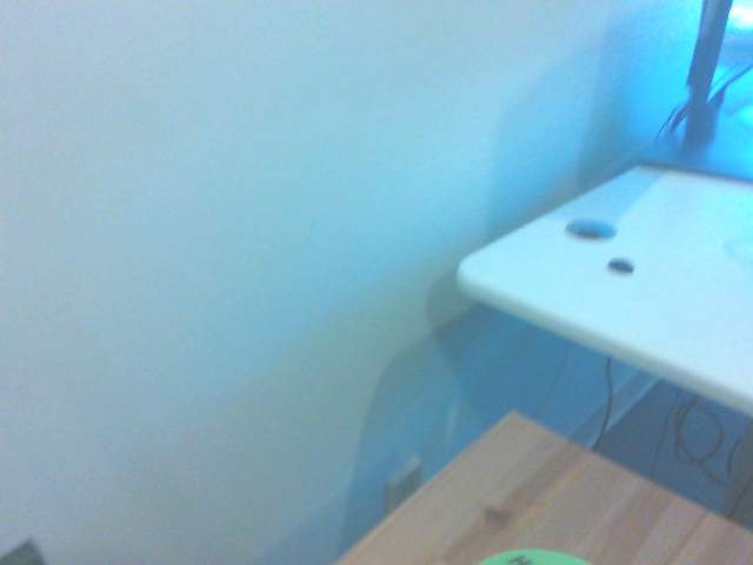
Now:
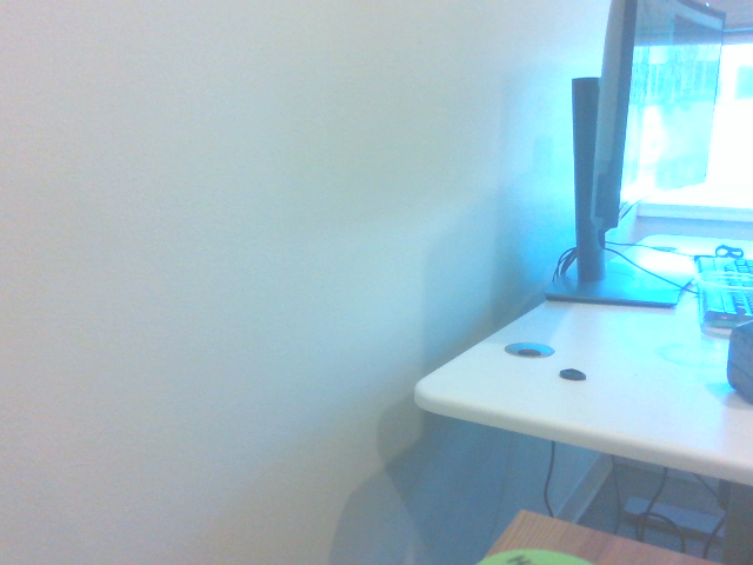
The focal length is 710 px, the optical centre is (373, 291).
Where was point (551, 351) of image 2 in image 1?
[613, 233]
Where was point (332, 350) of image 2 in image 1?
[377, 226]
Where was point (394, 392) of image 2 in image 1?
[448, 261]
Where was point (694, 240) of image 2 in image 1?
out of view
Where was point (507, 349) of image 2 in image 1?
[569, 226]
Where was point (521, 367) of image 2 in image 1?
[571, 252]
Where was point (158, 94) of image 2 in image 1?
out of view
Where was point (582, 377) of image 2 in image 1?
[630, 270]
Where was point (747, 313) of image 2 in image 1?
out of view
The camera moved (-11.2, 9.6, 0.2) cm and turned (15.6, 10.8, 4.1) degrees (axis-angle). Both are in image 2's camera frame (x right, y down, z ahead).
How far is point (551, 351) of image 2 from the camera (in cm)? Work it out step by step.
Match in image 1: (613, 233)
Lens distortion: small
Corrected for the turn = (613, 233) rotated by (-15.6, -10.8, -4.1) degrees = (475, 415)
Disparity in x = 475 - 551 = -76 px
Pixels from centre = 475 - 373 = 102 px
Depth = (focal length · move right - pixels from centre · move ahead) / disparity = (710 · (-11.2) - 102 · 0.2) / (-76) = (-7952 - 20.4) / (-76) = -7972.4 / (-76) = 104.9 cm
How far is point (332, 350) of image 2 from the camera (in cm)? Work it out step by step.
Match in image 1: (377, 226)
Lens distortion: small
Corrected for the turn = (377, 226) rotated by (-15.6, -10.8, -4.1) degrees = (242, 427)
Disparity in x = 242 - 332 = -90 px
Pixels from centre = 242 - 373 = -131 px
Depth = (focal length · move right - pixels from centre · move ahead) / disparity = (710 · (-11.2) - (-131) · 0.2) / (-90) = (-7952 - (-26.2)) / (-90) = -7925.8 / (-90) = 88.1 cm
